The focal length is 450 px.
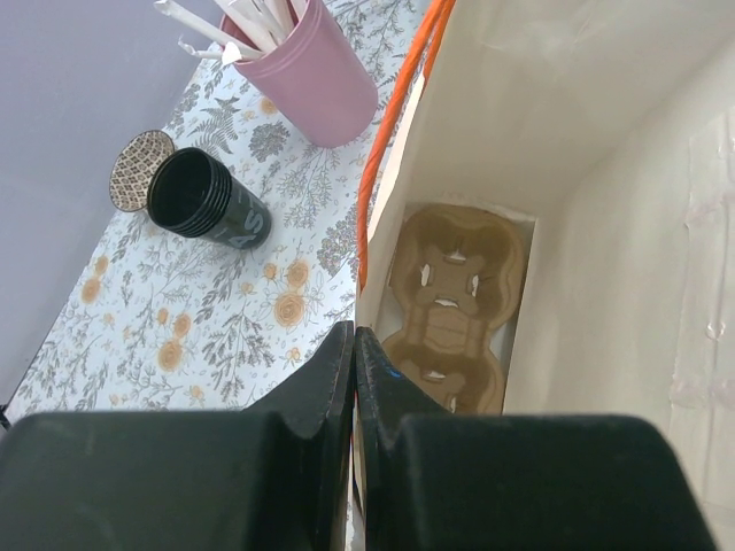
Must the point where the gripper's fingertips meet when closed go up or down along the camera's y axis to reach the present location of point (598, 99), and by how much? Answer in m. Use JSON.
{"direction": "up", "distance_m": 0.113}

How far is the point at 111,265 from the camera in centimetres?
65.8

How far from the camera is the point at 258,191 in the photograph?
572 mm

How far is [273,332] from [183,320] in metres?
0.142

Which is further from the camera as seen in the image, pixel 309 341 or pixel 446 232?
pixel 309 341

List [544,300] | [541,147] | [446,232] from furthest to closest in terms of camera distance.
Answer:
[446,232], [544,300], [541,147]

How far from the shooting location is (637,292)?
21.5 centimetres

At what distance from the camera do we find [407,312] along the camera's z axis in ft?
1.154

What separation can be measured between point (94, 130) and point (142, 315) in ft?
0.911

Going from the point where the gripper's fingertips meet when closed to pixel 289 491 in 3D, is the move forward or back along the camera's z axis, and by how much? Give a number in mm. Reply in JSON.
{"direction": "back", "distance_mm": 110}

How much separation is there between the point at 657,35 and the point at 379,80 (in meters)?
0.379

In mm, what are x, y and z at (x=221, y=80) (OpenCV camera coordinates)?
(-201, -291, 654)

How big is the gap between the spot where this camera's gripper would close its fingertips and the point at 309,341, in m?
0.347

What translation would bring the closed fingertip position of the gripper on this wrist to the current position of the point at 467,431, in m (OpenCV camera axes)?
(0.009, -0.007, -0.117)

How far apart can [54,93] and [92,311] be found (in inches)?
11.79

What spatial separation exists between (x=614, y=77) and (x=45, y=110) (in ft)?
2.169

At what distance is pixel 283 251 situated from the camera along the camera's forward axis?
533 mm

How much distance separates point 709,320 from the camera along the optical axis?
0.557ft

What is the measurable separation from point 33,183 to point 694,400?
2.441 feet

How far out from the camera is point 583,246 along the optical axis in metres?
0.273

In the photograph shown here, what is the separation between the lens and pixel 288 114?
1.603 feet

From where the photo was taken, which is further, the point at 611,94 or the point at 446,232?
the point at 446,232

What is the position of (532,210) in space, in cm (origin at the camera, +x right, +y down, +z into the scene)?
(13.1, -5.2, 33.9)

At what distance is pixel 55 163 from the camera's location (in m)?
0.619

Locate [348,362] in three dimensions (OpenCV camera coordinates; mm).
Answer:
(-2, 20, 107)

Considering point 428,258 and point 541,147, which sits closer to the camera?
point 541,147

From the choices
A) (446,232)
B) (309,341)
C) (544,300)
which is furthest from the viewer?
(309,341)
